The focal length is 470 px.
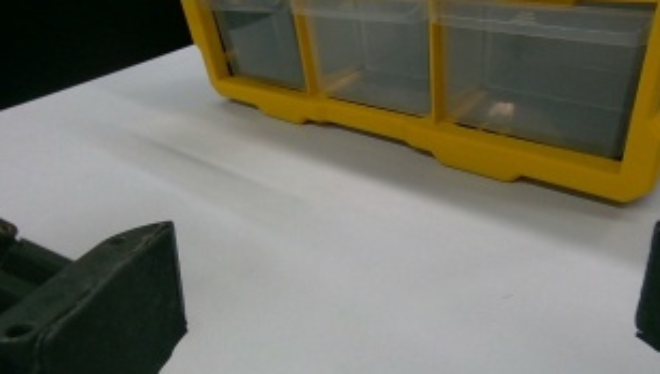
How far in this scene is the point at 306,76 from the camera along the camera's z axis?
381mm

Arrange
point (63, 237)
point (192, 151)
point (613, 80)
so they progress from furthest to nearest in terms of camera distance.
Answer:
point (192, 151)
point (63, 237)
point (613, 80)

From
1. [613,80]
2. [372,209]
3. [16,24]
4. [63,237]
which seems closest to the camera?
[613,80]

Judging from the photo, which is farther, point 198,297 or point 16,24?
point 16,24

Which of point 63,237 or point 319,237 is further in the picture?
point 63,237

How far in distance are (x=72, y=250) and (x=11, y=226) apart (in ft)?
0.271

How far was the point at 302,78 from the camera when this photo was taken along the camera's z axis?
397 mm

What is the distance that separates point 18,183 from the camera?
39.3 cm

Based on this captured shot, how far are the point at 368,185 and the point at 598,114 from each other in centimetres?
14.0

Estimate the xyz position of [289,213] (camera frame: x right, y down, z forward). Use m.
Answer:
(-0.025, 0.017, 0.293)

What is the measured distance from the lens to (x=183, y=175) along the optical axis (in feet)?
1.181

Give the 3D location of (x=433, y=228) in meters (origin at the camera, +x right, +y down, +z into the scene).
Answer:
(0.058, 0.023, 0.256)

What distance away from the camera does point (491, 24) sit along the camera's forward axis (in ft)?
0.808

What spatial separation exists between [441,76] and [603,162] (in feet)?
0.360

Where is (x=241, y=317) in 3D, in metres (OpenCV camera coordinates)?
(-0.041, 0.062, 0.224)

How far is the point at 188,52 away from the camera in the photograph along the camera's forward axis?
2.285 feet

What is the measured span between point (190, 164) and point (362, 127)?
13.7 cm

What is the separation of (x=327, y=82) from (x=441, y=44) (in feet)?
0.382

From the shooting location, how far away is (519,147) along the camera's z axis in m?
0.269

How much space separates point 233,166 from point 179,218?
0.214 ft

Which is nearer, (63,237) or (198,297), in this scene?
(198,297)

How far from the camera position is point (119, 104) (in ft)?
1.754

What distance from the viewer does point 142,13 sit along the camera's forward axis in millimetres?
1070
